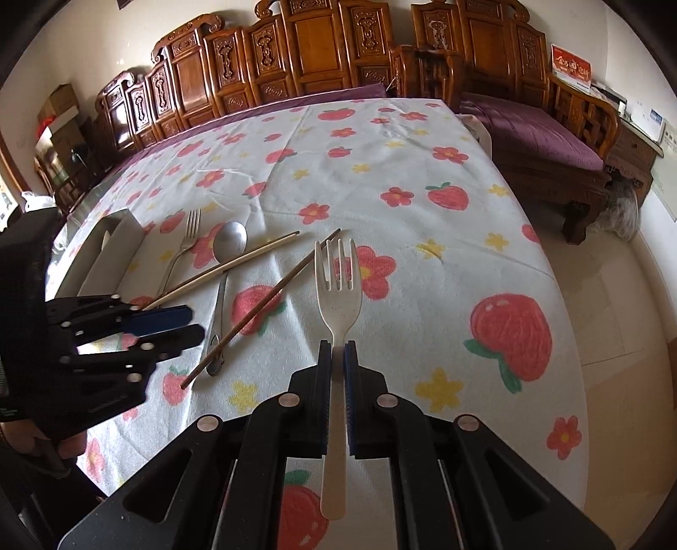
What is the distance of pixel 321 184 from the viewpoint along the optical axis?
1.005 ft

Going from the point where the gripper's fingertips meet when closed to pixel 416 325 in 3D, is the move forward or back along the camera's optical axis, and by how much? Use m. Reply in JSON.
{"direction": "forward", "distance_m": 0.059}

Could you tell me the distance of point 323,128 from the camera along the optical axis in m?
0.418

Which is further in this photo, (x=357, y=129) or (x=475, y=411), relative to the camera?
(x=357, y=129)

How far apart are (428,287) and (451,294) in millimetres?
20

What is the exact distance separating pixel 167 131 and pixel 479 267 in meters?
1.727

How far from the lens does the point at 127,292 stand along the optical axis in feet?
0.862

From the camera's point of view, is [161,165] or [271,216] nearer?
[271,216]

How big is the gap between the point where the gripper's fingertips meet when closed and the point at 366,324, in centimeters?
7.0

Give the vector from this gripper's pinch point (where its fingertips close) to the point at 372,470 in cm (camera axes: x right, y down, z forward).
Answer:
(2.1, 8.2, 0.6)

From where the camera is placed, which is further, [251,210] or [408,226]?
[251,210]

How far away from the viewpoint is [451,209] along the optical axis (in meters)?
0.252

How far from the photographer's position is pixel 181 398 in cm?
17.8

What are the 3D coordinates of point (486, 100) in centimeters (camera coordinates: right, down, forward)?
(60.0, -74.2, 72.0)

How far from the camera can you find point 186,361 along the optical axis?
0.198 metres

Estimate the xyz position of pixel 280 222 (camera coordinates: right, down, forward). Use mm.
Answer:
(-62, -70, 277)

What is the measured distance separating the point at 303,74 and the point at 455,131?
968mm

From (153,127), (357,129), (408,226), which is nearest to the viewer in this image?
(408,226)

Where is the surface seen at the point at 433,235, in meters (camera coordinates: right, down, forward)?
(0.092, -0.048, 0.234)

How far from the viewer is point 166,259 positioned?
0.921 ft

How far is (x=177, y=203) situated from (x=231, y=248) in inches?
8.26

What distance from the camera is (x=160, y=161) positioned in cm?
53.5

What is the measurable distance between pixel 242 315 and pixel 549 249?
84.0cm

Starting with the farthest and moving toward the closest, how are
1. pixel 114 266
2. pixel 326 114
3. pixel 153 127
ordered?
pixel 153 127 > pixel 326 114 > pixel 114 266

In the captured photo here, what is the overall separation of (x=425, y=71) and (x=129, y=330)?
0.835 meters

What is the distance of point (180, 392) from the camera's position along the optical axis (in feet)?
0.595

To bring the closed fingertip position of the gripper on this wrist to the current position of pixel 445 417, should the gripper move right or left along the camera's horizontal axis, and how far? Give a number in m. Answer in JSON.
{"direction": "right", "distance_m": 0.071}
